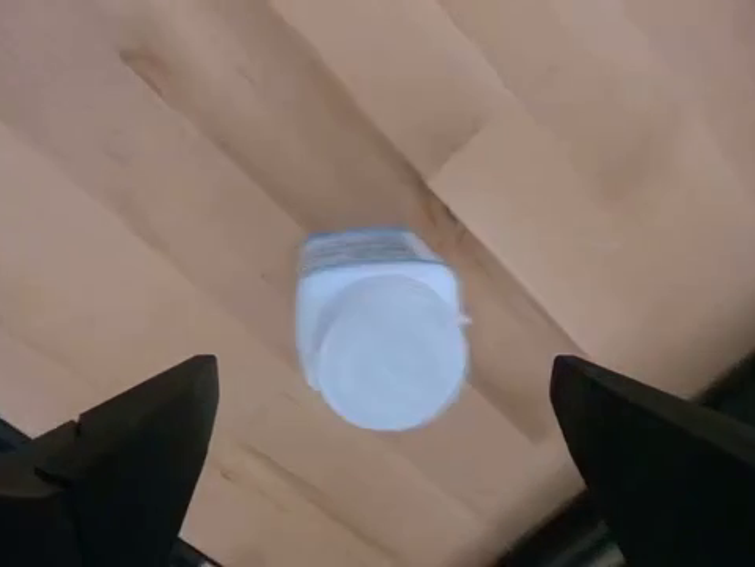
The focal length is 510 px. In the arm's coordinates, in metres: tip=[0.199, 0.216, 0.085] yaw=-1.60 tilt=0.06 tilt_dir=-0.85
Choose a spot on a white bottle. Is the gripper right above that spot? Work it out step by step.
White bottle: pixel (383, 348)
Spot straight below the gripper: (382, 341)
Offset right in the image ≈ 0.000 m
Offset up in the image ≈ -0.002 m
Image right, in the arm's axes = (cos(yaw), sin(yaw)) = (cos(-1.60), sin(-1.60)) = (-0.029, -1.000)
Image up, in the arm's axes = (-sin(yaw), cos(yaw)) = (1.000, -0.029)
Move = offset right * image right + offset up * image up = 0.000 * (-0.029, -1.000) + (-0.002) * (1.000, -0.029) = (-0.002, 0.000) m
New position = tip + move = (0.199, 0.216) + (-0.002, 0.000) = (0.197, 0.216) m
Length of the move = sqrt((-0.002)^2 + 0.000^2) = 0.002 m
Lined up (within 0.02 m)? 0.002 < 0.02, so yes
